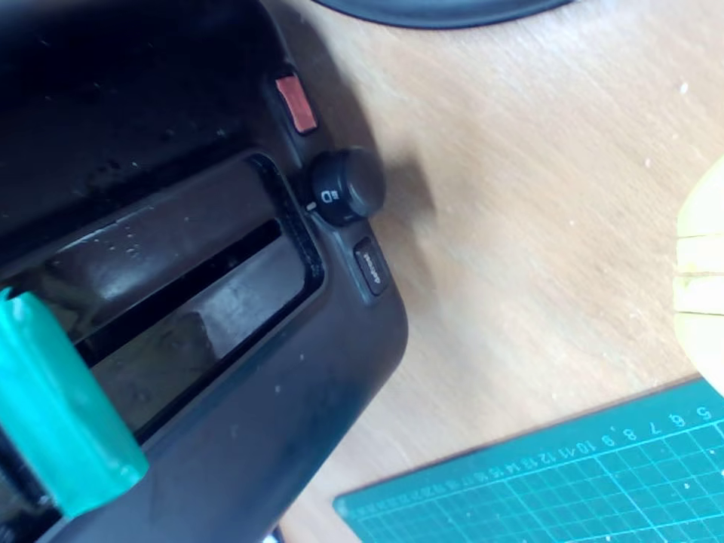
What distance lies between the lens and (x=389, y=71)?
0.983 feet

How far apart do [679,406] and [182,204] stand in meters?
0.269

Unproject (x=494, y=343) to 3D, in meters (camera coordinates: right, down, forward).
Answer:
(0.082, 0.044, 0.345)

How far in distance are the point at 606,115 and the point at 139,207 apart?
20.0 centimetres

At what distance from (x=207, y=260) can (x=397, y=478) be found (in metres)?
0.312

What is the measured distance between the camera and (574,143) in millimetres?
265

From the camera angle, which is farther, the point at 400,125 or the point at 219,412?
the point at 400,125

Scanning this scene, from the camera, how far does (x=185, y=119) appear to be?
224 mm

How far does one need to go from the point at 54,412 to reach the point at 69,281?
5.1 cm

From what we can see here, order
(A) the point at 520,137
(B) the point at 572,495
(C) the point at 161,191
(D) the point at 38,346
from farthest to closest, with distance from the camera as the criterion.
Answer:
1. (B) the point at 572,495
2. (A) the point at 520,137
3. (C) the point at 161,191
4. (D) the point at 38,346

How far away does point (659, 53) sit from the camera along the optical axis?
232mm

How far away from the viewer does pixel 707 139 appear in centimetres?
23.6

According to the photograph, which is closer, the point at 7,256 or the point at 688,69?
the point at 7,256

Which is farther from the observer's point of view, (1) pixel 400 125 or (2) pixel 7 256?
(1) pixel 400 125

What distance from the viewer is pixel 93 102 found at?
0.643ft

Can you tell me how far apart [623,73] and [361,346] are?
17.0 cm

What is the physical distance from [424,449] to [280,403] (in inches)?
8.89

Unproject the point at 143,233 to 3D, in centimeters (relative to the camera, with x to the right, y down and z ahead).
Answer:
(-7.7, -1.3, 20.1)

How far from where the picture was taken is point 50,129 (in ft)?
0.598

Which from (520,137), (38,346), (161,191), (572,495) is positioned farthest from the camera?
(572,495)

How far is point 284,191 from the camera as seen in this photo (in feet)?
0.838

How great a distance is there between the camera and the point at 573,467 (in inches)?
13.98

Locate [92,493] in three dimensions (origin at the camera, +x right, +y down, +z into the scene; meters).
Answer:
(-0.070, 0.058, 0.147)
